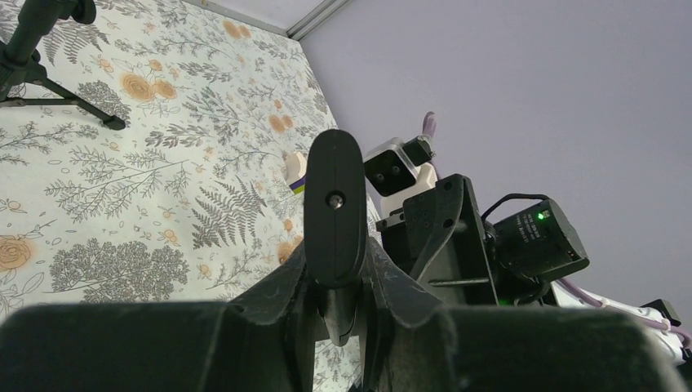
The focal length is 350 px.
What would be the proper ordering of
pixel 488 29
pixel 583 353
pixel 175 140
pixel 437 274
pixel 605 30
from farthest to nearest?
pixel 488 29
pixel 605 30
pixel 175 140
pixel 437 274
pixel 583 353

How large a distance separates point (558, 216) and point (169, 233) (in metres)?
0.403

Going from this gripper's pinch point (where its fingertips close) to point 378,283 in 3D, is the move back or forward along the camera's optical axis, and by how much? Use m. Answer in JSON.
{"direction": "back", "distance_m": 0.057}

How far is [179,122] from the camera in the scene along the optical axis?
48.7 cm

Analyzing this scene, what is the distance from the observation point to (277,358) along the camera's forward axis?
0.222 feet

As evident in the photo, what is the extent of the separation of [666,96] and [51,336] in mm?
866

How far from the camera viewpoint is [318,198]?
3.37 inches

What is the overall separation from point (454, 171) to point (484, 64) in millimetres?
239

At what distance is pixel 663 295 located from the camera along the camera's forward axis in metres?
0.683

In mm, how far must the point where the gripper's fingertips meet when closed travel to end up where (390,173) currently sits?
171

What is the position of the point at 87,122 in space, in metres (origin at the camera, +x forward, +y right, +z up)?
(0.383, -0.287, 0.085)

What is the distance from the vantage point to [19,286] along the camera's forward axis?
28.7 centimetres

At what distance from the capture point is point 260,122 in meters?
0.637

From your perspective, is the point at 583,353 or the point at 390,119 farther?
the point at 390,119

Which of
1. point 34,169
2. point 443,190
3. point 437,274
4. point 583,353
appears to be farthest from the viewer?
point 34,169

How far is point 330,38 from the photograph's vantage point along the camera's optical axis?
2.909 ft

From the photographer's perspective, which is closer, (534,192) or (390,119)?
(534,192)

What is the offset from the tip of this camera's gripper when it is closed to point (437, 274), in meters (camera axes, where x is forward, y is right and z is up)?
(0.071, 0.059, -0.028)

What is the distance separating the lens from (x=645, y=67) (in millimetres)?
629

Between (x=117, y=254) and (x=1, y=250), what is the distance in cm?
8.7

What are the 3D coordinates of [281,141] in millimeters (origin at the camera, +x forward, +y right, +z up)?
(665, -126, 110)

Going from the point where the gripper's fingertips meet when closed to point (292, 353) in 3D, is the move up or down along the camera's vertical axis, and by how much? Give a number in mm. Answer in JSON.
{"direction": "down", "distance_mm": 17}

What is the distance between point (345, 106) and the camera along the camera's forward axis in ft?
2.965

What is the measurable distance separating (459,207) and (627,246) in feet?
2.195

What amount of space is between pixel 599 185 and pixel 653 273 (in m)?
0.199

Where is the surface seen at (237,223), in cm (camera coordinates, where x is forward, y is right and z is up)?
(50.4, -15.8, -3.4)
